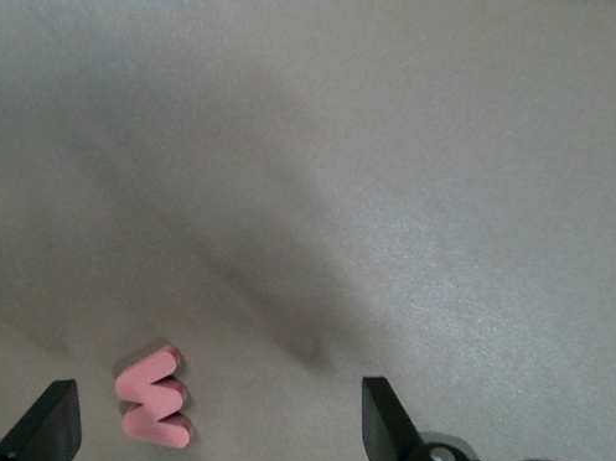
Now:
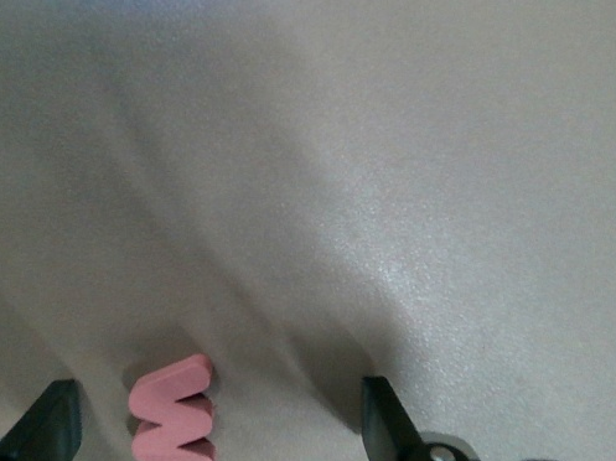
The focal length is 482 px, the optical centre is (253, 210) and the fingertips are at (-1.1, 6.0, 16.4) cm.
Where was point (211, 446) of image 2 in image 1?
[185, 419]
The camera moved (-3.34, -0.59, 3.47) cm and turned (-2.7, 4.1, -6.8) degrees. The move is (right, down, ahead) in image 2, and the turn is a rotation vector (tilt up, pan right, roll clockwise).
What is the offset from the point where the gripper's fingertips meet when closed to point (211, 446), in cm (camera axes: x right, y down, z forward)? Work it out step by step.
Same point in image 1: (185, 419)
Lens distortion: small
Without the rotation = (185, 419) rotated by (2.7, -4.1, 6.8) degrees = (128, 384)
Shift in x = 128 - 211 = -83 px
Pixels from centre = 128 - 253 = -125 px
Depth = (focal length × move right - pixels from centre × move ahead) / shift = (482 × (-3.34) - (-125) × 3.47) / (-83) = (-1609.88 - (-433.75)) / (-83) = -1176.13 / (-83) = 14.2 cm
Right of the camera = (x - centre x) × depth / focal length = (211 - 253) × 14.2 / 482 = -1.2 cm
Down from the camera = (y - centre y) × depth / focal length = (446 - 210) × 14.2 / 482 = 7.0 cm
From the fingertips = (right, down, depth) - fingertips = (-1.2, 7.0, 14.2) - (-1.1, 6.0, 16.4) = (-0.1, 1.0, -2.2) cm
Would closing now pinch that exact spot? yes
